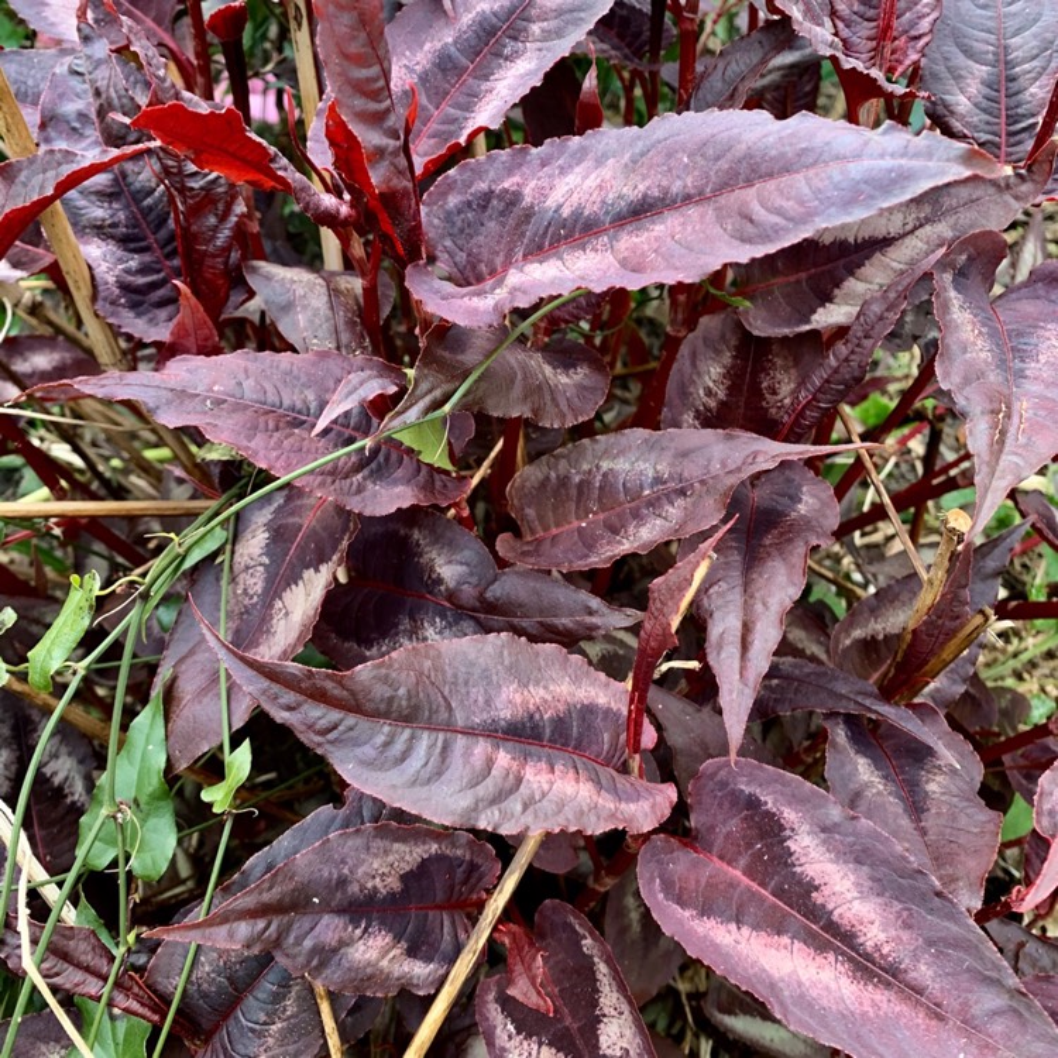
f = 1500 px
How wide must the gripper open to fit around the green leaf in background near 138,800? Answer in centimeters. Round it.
2 cm wide.
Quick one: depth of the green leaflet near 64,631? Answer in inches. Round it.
14 in.
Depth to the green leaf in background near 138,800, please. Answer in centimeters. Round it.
Maybe 35 cm.
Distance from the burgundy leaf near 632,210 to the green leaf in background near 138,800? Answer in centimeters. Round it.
About 18 cm apart.
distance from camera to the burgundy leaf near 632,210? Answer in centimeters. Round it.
It's 31 cm away.
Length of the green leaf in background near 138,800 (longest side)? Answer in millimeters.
41 mm, roughly.
